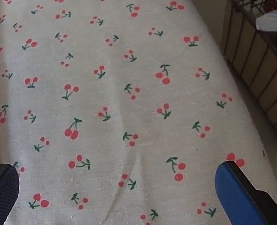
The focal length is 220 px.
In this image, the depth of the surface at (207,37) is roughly 22.4cm.
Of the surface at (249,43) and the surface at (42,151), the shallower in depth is the surface at (42,151).
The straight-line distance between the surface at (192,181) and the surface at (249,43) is 29.2cm.
